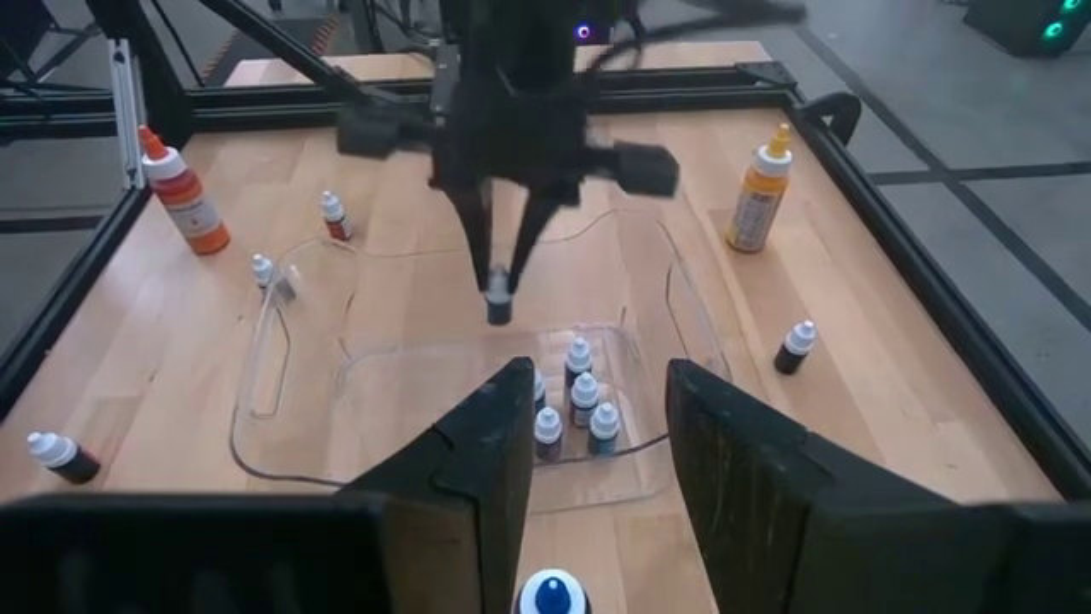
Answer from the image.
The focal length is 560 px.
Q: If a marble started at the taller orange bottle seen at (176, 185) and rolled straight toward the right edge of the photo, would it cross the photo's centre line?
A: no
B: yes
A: B
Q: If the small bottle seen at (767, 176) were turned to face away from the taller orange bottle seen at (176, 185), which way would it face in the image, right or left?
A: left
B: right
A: B
